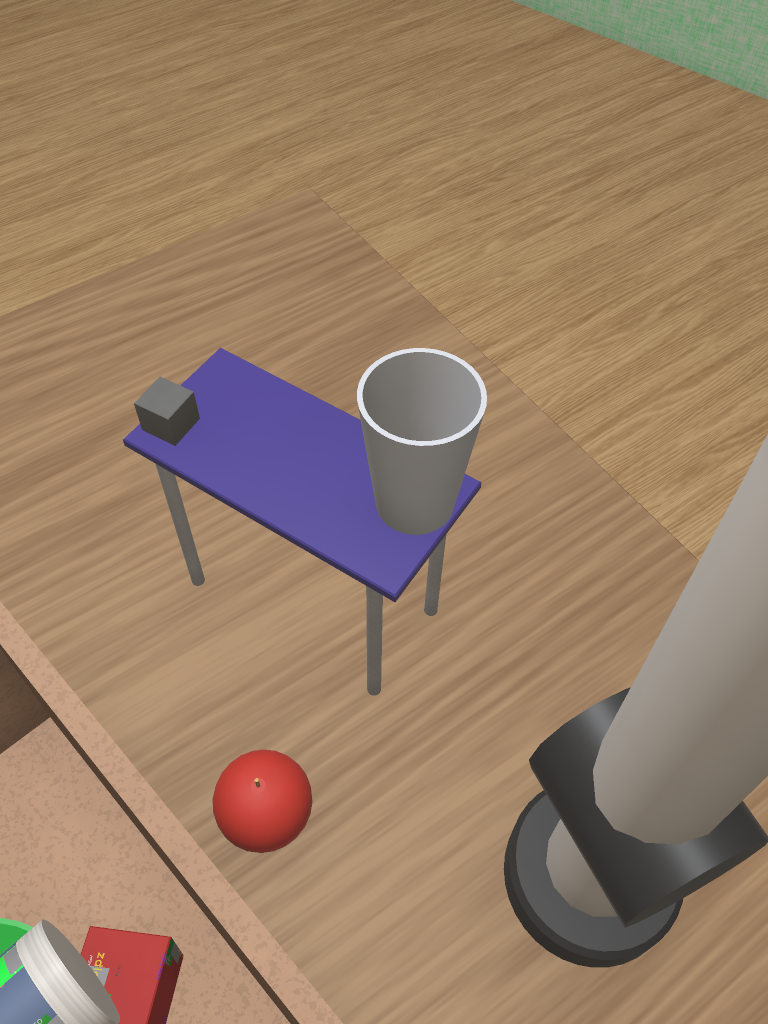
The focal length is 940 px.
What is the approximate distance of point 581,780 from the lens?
1.522 feet

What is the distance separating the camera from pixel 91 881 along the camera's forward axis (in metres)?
0.60

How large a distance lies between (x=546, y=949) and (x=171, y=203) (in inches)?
82.75

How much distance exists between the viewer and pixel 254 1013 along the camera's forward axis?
561 millimetres

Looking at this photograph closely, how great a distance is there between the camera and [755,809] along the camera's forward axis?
63.7 centimetres

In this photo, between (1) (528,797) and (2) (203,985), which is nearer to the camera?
(2) (203,985)

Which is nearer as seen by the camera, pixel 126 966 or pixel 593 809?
pixel 593 809

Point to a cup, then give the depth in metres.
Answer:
(419,412), 0.542 metres

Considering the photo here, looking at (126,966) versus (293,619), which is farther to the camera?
(293,619)

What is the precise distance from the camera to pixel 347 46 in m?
2.72

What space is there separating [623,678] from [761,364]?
1533mm

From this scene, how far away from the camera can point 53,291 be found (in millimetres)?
2121

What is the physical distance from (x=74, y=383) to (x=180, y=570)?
0.759 ft

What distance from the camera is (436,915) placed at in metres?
0.60

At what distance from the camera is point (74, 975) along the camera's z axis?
46.3 cm

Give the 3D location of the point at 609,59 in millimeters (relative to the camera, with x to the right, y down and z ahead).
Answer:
(649, -1303, 2697)

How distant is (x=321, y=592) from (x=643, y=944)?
13.00 inches

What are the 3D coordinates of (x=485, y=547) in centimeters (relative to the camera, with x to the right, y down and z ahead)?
(8.2, 2.9, 75.5)
